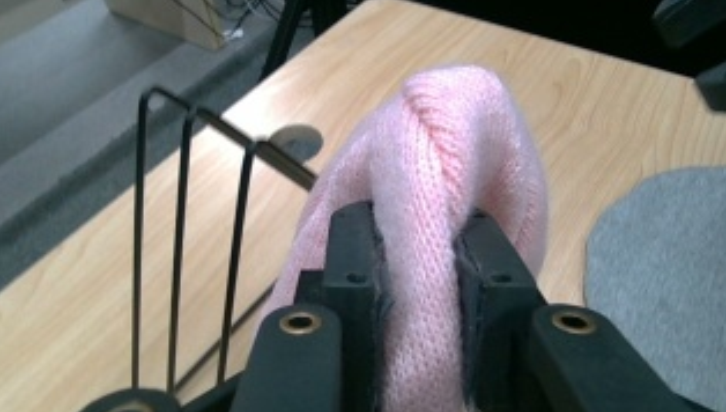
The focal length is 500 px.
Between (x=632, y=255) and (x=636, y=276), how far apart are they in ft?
0.052

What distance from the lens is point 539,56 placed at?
1.582ft

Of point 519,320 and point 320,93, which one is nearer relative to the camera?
point 519,320

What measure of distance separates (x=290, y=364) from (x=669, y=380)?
0.284 m

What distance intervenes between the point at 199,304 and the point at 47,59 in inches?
66.05

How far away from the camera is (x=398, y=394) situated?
0.263 ft

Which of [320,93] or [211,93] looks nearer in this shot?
[320,93]

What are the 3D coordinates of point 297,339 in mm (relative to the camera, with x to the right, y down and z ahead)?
(-9, 18, 67)

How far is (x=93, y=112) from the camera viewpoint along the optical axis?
1.416 meters

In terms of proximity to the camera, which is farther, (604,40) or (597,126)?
(604,40)

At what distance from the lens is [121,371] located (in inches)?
11.93

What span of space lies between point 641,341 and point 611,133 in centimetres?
18.7

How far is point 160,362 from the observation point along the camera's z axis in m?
0.305

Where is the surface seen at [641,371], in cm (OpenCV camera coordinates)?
(3.4, 2.0, 6.0)

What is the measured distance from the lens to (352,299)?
7.7 cm

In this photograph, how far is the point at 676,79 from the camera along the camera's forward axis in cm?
44.7

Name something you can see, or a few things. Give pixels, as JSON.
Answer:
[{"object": "pink beanie", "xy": [445, 170]}]

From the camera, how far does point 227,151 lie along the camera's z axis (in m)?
0.425
